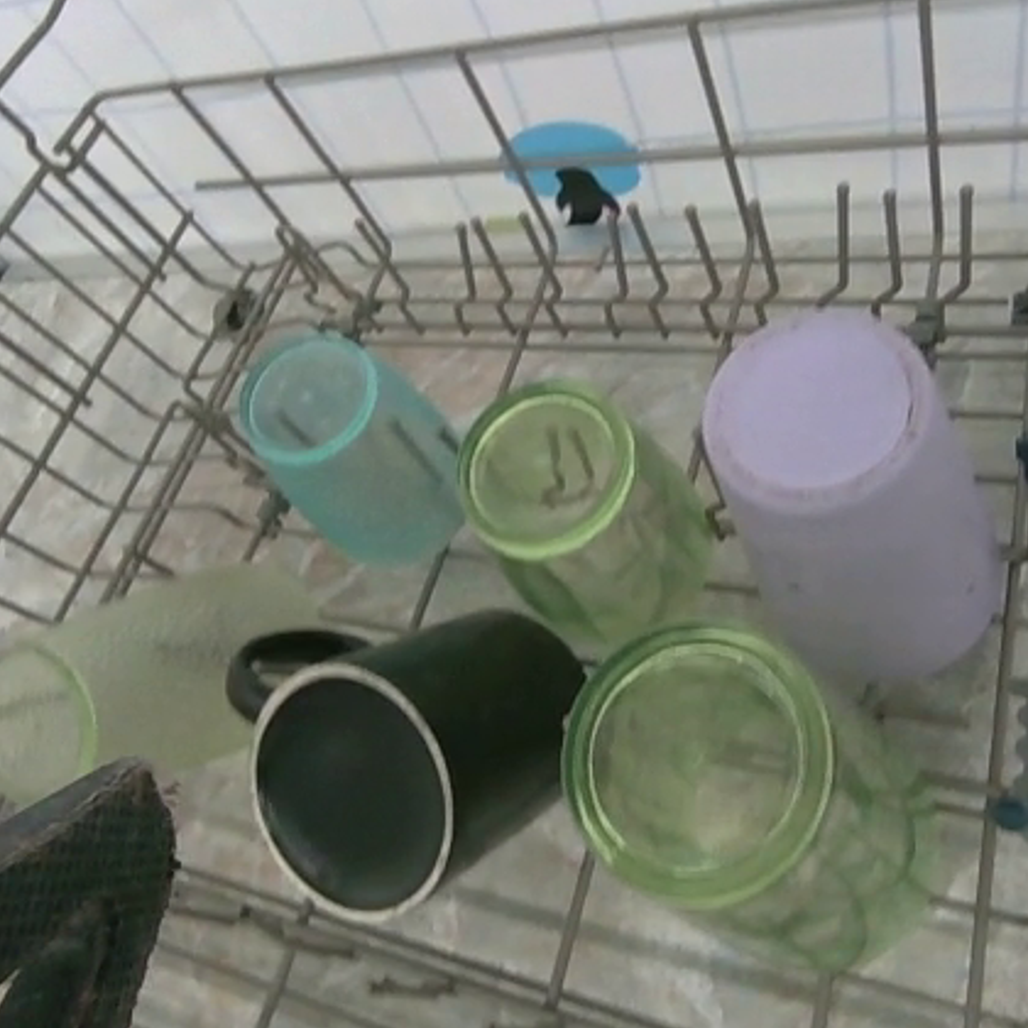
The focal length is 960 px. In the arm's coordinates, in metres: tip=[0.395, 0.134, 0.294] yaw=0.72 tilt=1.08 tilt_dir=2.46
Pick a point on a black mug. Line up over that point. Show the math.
Black mug: at (402, 759)
Where the gripper would land: (893, 1022)
Offset right in the image ≈ -0.123 m
Offset up in the image ≈ 0.064 m
Image right, in the arm's axes = (cos(yaw), sin(yaw)) = (cos(0.72), sin(0.72)) = (0.752, 0.659)
Image up, in the arm's axes = (-sin(yaw), cos(yaw)) = (-0.659, 0.752)
Move = offset right × image right + offset up × image up = -0.123 × (0.752, 0.659) + 0.064 × (-0.659, 0.752) = (-0.135, -0.033) m
New position = tip + move = (0.395, 0.134) + (-0.135, -0.033) = (0.260, 0.101) m
Distance to move = √((-0.135)² + (-0.033)²) = 0.139 m
Lined up already (within 0.02 m)? 0.139 ≥ 0.02, so no
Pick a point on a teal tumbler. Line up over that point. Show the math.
Teal tumbler: at (353, 446)
Where the gripper would land: (893, 1022)
Offset right in the image ≈ -0.154 m
Offset up in the image ≈ 0.180 m
Image right, in the arm's axes = (cos(yaw), sin(yaw)) = (cos(0.72), sin(0.72)) = (0.752, 0.659)
Image up, in the arm's axes = (-sin(yaw), cos(yaw)) = (-0.659, 0.752)
Move = offset right × image right + offset up × image up = -0.154 × (0.752, 0.659) + 0.180 × (-0.659, 0.752) = (-0.234, 0.034) m
New position = tip + move = (0.395, 0.134) + (-0.234, 0.034) = (0.161, 0.168) m
Distance to move = √((-0.234)² + 0.034²) = 0.236 m
Lined up already (within 0.02 m)? 0.236 ≥ 0.02, so no
